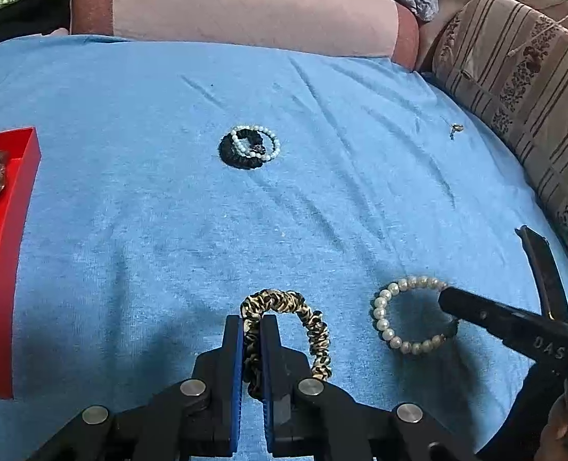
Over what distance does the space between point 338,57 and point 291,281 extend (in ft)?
1.954

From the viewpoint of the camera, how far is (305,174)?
0.317 m

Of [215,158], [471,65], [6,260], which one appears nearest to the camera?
[6,260]

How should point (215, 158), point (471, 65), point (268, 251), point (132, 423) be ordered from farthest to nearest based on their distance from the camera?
point (471, 65) → point (215, 158) → point (268, 251) → point (132, 423)

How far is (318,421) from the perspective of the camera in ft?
0.221

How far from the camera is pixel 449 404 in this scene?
19.7cm

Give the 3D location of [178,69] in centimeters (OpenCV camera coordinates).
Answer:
(-14.8, -23.7, 40.2)

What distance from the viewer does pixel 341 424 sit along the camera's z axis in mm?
63

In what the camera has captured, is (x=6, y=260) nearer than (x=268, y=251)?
Yes

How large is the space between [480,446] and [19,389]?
33.6cm

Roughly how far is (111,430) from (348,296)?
7.94 inches

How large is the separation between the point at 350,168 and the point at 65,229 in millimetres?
288

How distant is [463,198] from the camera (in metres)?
0.377

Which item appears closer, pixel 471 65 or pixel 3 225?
pixel 3 225

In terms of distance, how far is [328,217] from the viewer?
0.933ft

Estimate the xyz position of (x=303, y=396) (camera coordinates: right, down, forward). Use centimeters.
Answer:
(0.6, 4.2, 7.3)

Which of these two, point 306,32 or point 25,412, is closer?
point 25,412

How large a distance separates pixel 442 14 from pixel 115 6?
30.12 inches

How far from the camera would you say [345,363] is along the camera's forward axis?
200mm

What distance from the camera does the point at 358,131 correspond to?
1.331ft

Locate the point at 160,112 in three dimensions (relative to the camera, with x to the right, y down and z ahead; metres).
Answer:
(-0.138, -0.136, 0.323)

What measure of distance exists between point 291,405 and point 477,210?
0.406 m

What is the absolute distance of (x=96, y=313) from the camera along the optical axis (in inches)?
6.75
